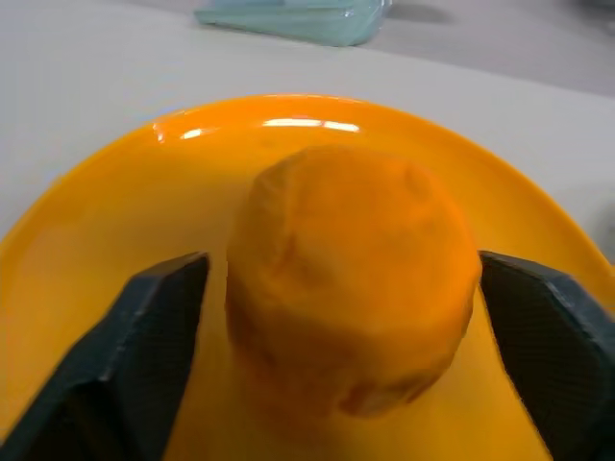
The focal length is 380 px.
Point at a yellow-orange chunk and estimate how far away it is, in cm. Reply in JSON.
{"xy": [350, 288], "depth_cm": 6.8}
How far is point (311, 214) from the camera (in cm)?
7.7
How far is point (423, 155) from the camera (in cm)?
18.1
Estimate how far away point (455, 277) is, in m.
0.074
